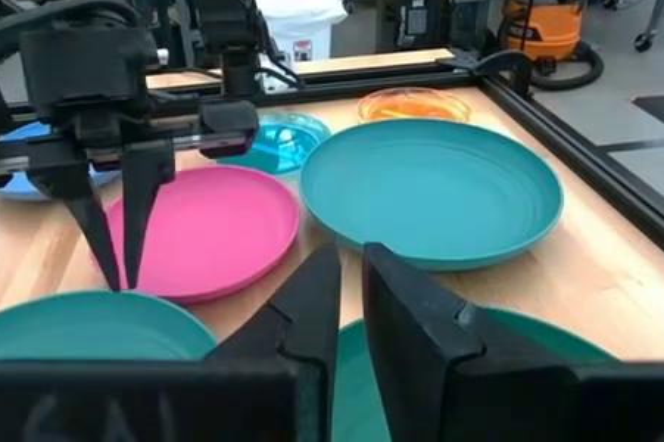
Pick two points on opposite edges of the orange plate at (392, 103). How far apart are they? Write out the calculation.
True span ≈ 14.8 cm
Opposite edges: (358, 105), (467, 105)
Span in pixels = 467 − 358 = 109 px
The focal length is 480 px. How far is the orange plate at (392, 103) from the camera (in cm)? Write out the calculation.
Distance = focal length × true span / span in pixels = 480 × 14.8 / 109 = 65.2 cm
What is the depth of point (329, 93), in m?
0.709
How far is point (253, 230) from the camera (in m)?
0.455
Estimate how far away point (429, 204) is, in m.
0.481
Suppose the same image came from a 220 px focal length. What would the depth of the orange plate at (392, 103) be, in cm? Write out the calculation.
Distance = focal length × true span / span in pixels = 220 × 14.8 / 109 = 29.9 cm
